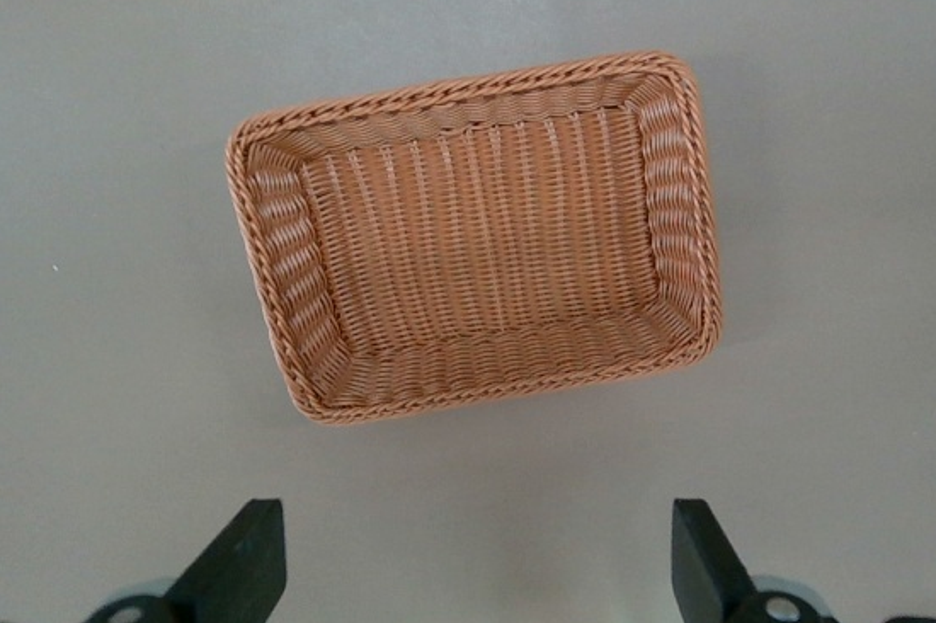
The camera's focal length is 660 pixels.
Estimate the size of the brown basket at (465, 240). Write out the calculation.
Actual size ≈ 33.8 cm
Edges: (256, 276), (710, 199)
Apparent size = √((710 - 256)² + (276 - 199)²) = 460 px
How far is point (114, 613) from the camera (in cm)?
10.3
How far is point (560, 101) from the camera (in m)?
0.50
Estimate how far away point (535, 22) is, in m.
0.52
